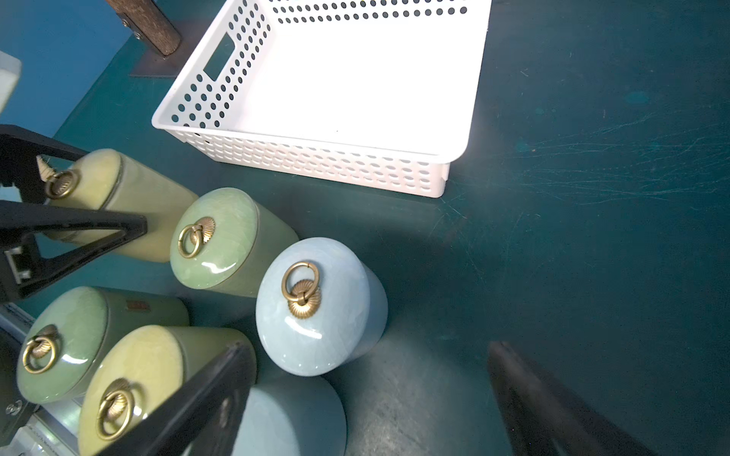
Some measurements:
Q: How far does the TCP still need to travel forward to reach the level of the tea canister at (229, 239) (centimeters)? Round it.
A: 11
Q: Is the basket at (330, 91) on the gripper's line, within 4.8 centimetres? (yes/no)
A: No.
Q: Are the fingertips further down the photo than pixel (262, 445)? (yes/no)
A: No.
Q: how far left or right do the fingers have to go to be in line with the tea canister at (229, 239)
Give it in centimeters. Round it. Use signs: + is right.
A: -11
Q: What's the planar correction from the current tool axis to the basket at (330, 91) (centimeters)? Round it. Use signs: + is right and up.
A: [-5, 8]
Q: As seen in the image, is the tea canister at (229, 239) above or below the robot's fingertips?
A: Above.
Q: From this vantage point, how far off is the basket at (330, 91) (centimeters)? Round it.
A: 36
